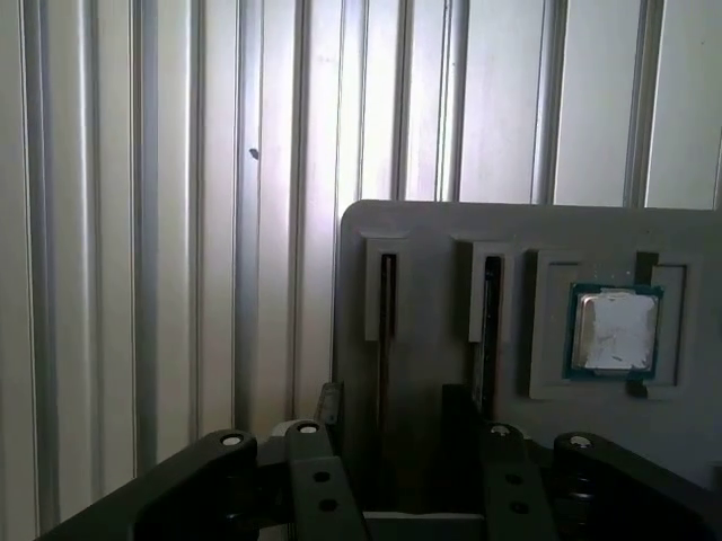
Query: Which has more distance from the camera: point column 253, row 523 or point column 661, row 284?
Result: Point column 661, row 284.
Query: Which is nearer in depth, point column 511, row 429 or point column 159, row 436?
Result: Point column 511, row 429.
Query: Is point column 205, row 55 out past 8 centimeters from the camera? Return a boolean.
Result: True
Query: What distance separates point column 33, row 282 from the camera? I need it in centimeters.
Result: ~17.7 centimeters.
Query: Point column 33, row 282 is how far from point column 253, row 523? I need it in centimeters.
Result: ~14.2 centimeters.
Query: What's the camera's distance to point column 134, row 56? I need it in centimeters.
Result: ~17.1 centimeters.
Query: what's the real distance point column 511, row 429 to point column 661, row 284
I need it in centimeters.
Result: ~10.2 centimeters.
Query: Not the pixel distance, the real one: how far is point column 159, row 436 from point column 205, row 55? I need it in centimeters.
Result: ~15.6 centimeters.
